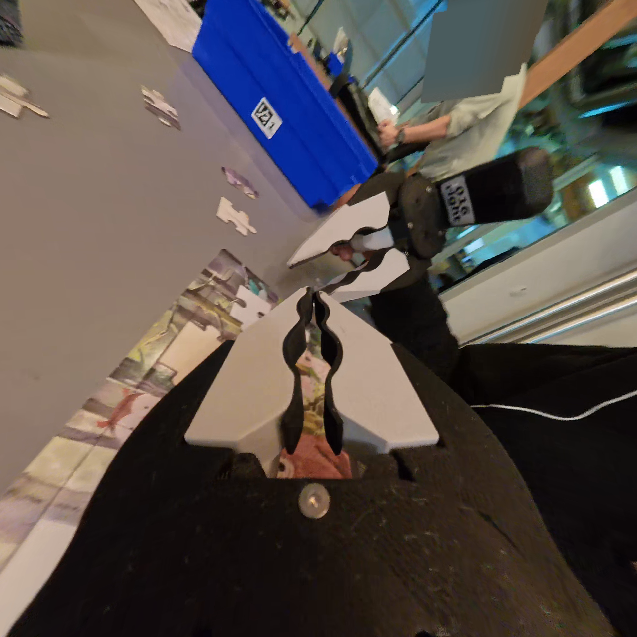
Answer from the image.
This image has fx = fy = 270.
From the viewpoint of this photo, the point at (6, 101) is 14.8 centimeters away.
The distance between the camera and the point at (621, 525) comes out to 20.2 centimeters.
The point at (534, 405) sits 29.3 centimeters from the camera.
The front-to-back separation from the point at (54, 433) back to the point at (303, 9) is 417.6 centimeters.
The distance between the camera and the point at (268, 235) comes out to 29.2 centimeters.
